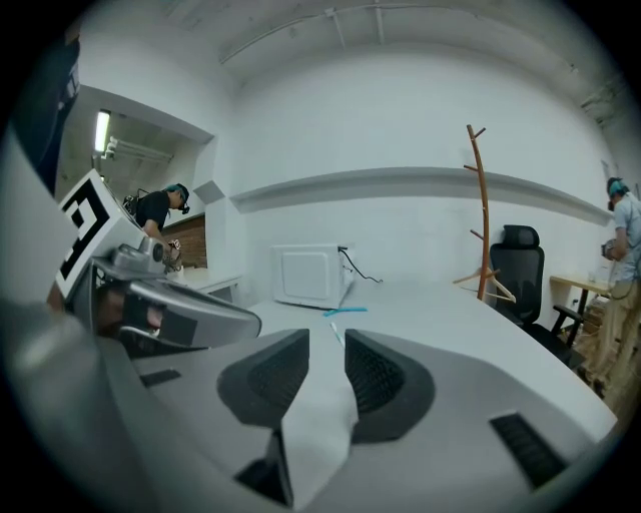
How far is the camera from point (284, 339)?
0.300ft

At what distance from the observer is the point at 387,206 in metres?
1.013

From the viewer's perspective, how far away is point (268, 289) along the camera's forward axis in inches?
55.86

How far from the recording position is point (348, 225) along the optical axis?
44.04 inches

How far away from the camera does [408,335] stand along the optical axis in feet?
1.238

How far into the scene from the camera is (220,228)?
134.7 centimetres

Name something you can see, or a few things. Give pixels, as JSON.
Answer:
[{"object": "straw", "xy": [337, 334]}]

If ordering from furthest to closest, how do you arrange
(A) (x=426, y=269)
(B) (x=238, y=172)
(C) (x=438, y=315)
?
1. (B) (x=238, y=172)
2. (A) (x=426, y=269)
3. (C) (x=438, y=315)

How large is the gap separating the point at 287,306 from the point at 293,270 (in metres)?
0.167

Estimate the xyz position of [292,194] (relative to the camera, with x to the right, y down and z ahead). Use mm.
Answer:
(-266, -521, 1247)

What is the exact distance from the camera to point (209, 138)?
1.150 metres

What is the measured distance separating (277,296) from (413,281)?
3.025 feet

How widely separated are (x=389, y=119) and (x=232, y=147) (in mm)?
1508

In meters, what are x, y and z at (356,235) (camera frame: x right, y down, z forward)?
(0.243, -0.140, 1.105)

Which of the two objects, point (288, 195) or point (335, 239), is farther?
point (288, 195)

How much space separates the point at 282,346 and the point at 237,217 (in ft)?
5.473

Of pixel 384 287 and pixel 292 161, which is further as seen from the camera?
pixel 292 161

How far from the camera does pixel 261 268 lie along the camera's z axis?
1.424 m
